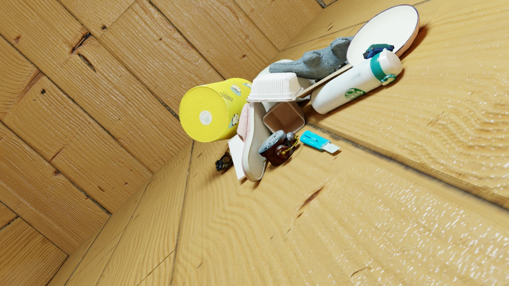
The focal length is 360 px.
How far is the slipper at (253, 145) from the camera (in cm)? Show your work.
Opposite edges: (250, 102), (259, 179)
Real span across the view ~ 21.0 cm
Apparent span = sqrt((259 - 250)**2 + (179 - 102)**2) = 78 px
Depth = focal length * real span / apparent span = 360 * 21.0 / 78 = 96.9 cm
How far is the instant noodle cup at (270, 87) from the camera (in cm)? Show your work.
Opposite edges: (251, 89), (300, 87)
Real span across the view ~ 14.0 cm
Apparent span = sqrt((300 - 251)**2 + (89 - 87)**2) = 49 px
Depth = focal length * real span / apparent span = 360 * 14.0 / 49 = 102.9 cm
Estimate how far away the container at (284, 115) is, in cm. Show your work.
Opposite edges: (263, 119), (304, 119)
Real span across the view ~ 11.9 cm
Apparent span = 304 - 263 = 41 px
Depth = focal length * real span / apparent span = 360 * 11.9 / 41 = 104.5 cm
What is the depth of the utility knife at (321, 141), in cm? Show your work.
Opposite edges: (301, 134), (336, 151)
Real span across the view ~ 8.2 cm
Apparent span = sqrt((336 - 301)**2 + (151 - 134)**2) = 39 px
Depth = focal length * real span / apparent span = 360 * 8.2 / 39 = 75.7 cm
